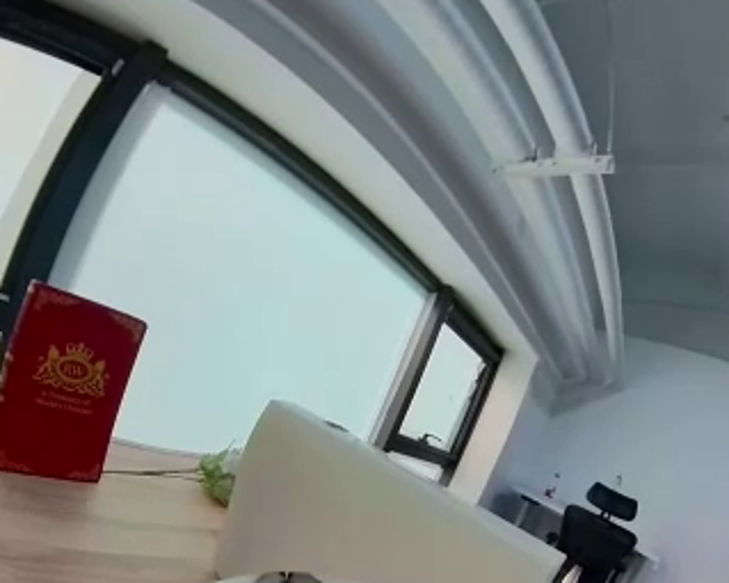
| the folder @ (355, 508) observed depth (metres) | 0.242 |
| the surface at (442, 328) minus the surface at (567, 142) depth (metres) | 0.892 |
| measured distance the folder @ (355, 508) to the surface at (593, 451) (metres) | 3.426 |
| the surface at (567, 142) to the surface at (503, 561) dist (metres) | 1.289 |
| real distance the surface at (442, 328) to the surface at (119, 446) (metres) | 1.756 |
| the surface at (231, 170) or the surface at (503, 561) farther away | surface at (231, 170) |
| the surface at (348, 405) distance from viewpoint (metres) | 1.628 |
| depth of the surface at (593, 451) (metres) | 2.707 |
